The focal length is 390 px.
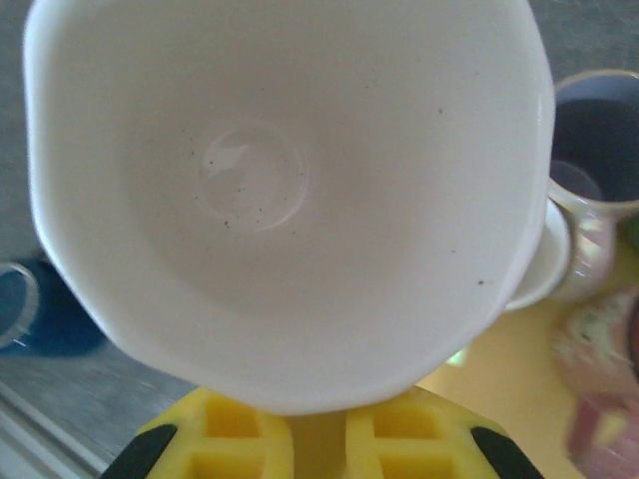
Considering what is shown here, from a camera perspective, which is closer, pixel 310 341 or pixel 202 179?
pixel 310 341

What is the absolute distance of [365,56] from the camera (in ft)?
0.30

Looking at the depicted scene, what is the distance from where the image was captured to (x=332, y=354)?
0.07m

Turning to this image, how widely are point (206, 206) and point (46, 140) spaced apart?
6.2 centimetres

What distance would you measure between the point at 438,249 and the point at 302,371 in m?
0.04

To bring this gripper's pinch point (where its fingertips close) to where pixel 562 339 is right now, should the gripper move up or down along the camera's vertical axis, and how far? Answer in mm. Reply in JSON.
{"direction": "down", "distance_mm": 38}

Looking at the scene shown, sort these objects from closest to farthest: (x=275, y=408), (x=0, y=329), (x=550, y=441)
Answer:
(x=275, y=408), (x=550, y=441), (x=0, y=329)

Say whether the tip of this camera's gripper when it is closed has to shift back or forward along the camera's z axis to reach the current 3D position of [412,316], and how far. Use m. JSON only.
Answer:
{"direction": "back", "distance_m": 0.018}

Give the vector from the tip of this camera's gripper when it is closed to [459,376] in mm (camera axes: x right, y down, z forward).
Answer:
(107, 75, 212)

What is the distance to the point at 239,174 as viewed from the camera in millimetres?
118

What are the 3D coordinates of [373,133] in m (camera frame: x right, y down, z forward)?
(0.013, -0.027, 0.103)

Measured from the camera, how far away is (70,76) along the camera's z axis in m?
0.06

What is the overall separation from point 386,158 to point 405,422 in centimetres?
6.3

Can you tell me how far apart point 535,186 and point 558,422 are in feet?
0.95

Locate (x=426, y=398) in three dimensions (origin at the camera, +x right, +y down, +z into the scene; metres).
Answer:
(0.019, 0.030, 0.072)

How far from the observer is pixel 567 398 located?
11.24 inches

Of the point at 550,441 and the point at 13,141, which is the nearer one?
the point at 550,441

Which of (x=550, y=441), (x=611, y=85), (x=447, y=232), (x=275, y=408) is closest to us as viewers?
(x=275, y=408)

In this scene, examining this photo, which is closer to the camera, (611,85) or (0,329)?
(611,85)

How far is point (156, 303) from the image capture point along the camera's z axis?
6.3 cm

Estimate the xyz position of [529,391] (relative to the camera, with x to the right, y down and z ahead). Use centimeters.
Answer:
(15.5, 11.7, 29.2)

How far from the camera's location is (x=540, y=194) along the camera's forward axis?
68 millimetres

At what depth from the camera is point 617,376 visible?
7.83 inches

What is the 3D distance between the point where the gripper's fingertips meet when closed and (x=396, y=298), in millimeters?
29

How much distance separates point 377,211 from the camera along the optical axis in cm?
10.5

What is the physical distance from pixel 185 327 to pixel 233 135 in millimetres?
69

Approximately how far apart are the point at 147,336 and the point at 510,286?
0.06m
